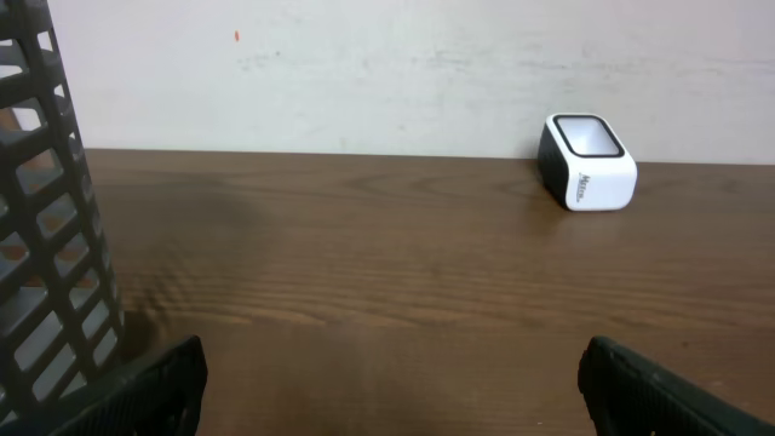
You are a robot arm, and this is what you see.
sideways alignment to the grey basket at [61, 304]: left 0.157 m
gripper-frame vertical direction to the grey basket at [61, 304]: down
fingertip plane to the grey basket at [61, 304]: 0.078 m
